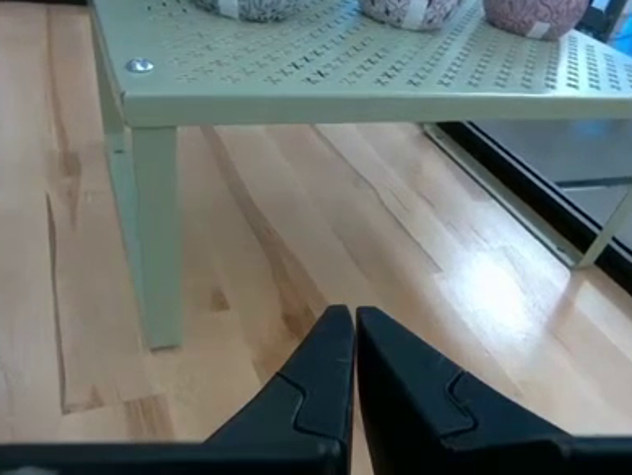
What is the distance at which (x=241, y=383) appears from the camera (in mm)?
253

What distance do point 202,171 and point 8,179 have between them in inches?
5.03

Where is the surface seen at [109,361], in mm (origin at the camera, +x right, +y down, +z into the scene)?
(-98, 59, 248)

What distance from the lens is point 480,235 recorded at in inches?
15.50

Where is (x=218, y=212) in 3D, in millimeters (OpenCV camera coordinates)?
(-66, -17, 358)

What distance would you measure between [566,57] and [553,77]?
49mm

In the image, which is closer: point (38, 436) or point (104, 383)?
point (38, 436)

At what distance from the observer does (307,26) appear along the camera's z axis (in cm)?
26.3

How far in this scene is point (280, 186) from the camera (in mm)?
396

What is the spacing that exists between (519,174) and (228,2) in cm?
30.3

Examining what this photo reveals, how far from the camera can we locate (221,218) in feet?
1.156

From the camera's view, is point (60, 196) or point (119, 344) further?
point (60, 196)

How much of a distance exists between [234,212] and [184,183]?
4.7cm

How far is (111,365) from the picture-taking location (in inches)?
9.71

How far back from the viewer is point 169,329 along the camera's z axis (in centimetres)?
25.3

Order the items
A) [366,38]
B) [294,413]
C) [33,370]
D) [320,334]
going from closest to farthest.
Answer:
[294,413], [320,334], [33,370], [366,38]

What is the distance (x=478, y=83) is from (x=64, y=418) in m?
0.234

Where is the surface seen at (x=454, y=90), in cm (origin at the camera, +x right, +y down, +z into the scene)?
(6.0, -6.3, 22.8)

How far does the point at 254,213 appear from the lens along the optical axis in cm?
36.4

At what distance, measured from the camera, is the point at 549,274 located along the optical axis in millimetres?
370

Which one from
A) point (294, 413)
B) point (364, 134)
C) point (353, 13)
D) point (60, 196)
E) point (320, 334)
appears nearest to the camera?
point (294, 413)

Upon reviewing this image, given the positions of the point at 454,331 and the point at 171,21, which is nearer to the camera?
the point at 171,21

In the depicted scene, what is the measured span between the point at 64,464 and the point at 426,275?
323 millimetres
